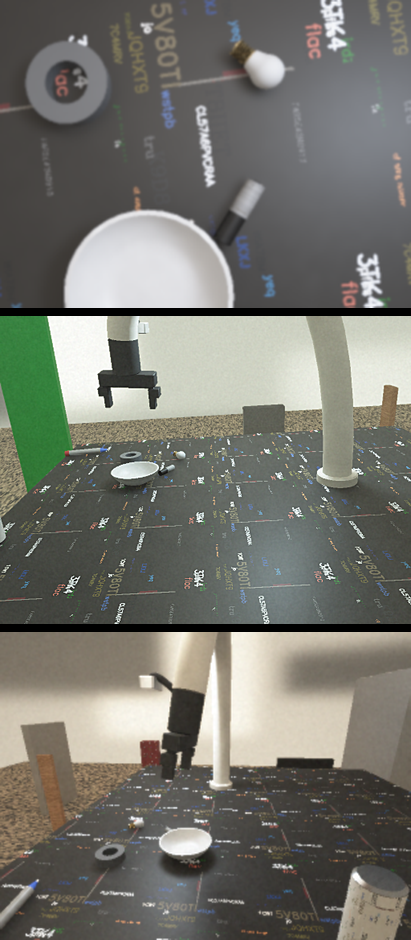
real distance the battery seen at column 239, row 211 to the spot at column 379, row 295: 0.120 m
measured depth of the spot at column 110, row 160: 0.340 m
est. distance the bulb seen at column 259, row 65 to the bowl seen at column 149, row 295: 0.185 m
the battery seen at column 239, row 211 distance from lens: 0.327 m
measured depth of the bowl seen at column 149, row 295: 0.329 m
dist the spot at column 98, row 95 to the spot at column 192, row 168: 0.089 m
